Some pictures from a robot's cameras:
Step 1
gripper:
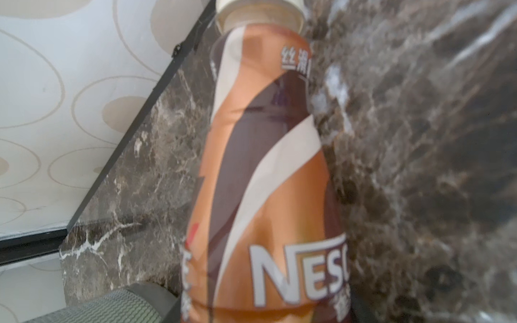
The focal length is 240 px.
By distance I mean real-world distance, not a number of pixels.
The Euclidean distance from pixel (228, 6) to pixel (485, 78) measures 8.0 centimetres.
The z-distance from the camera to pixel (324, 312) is 5.6 centimetres.
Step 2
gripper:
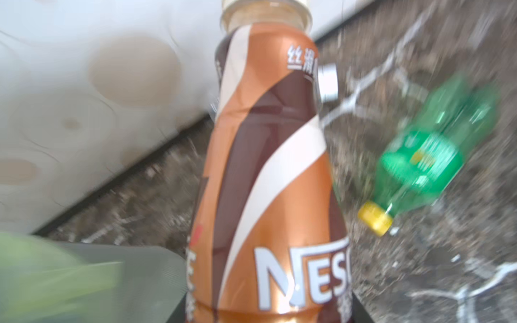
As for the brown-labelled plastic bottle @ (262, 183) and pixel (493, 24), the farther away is pixel (493, 24).
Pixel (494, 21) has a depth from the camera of 27.1 centimetres.
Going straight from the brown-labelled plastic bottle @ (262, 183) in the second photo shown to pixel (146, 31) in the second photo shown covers 29.0 centimetres.
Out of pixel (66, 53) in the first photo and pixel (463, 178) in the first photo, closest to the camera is pixel (463, 178) in the first photo.
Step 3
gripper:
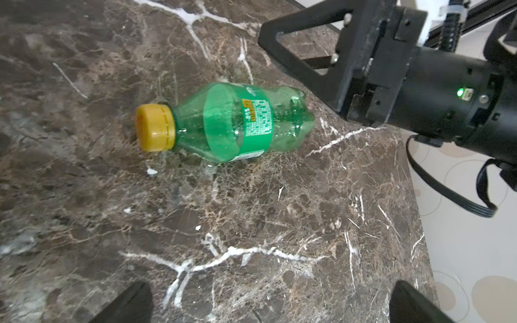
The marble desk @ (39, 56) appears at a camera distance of 16.4 centimetres.
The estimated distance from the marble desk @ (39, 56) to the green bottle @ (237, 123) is 13.5 centimetres.
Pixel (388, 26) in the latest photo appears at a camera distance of 13.8 centimetres.
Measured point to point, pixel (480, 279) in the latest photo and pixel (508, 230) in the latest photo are 11.1 centimetres apart.
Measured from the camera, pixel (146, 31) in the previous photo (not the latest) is 27.8 centimetres away.
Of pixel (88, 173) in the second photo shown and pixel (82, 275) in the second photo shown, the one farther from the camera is pixel (88, 173) in the second photo shown.
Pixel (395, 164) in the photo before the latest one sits 21.9 centimetres from the camera.
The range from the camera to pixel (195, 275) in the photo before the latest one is 6.1 centimetres.
